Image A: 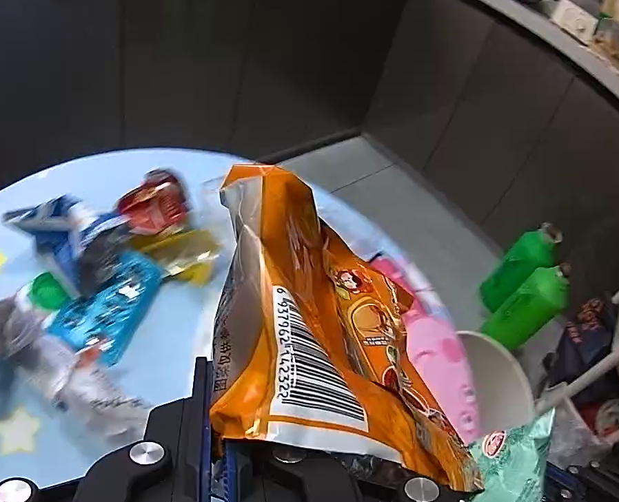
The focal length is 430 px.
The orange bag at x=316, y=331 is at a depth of 4.2 inches.
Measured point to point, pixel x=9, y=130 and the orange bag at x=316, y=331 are 32.7 inches apart.
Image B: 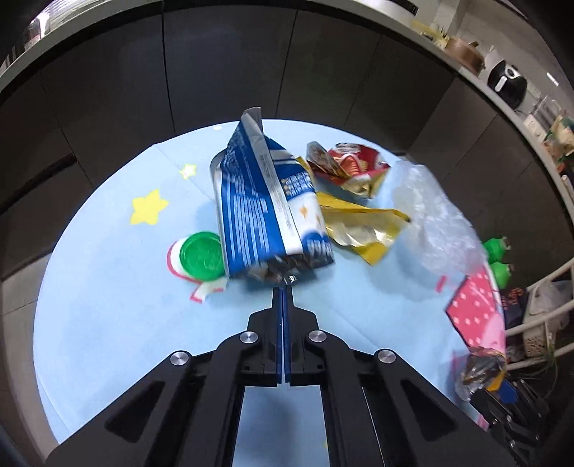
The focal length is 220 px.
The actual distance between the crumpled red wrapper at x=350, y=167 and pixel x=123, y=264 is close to 8.3 inches.
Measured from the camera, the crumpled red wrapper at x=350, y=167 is 7.2 inches away.
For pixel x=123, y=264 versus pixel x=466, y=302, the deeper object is pixel x=466, y=302.
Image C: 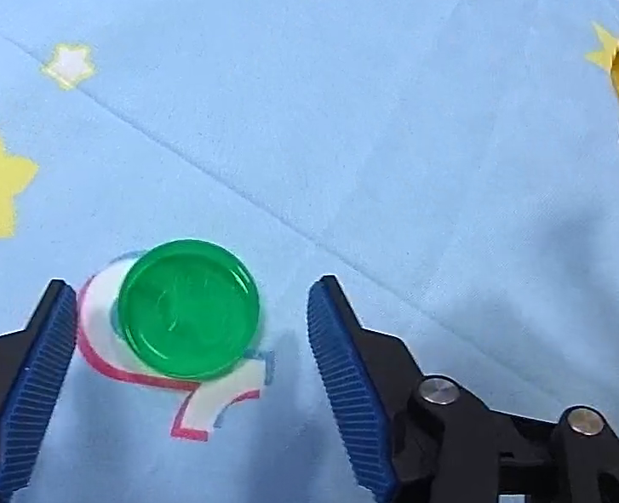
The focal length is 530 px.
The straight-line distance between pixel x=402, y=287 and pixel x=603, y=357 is 3.3 inches.
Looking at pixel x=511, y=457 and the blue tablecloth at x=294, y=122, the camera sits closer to pixel x=511, y=457.
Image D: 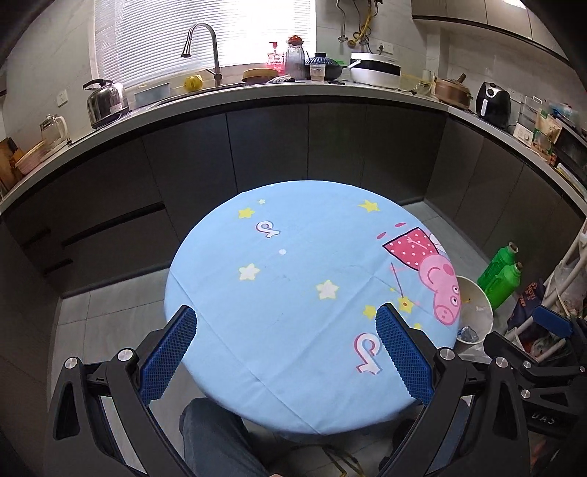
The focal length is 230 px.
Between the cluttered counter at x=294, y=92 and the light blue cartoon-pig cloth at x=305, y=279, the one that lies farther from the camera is the cluttered counter.
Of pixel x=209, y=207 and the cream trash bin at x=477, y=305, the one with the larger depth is pixel x=209, y=207.
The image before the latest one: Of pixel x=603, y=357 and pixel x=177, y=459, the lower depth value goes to pixel x=177, y=459.
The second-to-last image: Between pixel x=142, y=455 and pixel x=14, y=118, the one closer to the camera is pixel x=142, y=455.
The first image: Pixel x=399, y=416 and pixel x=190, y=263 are 11.4 inches apart.
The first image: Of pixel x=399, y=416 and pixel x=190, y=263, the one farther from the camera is pixel x=190, y=263.
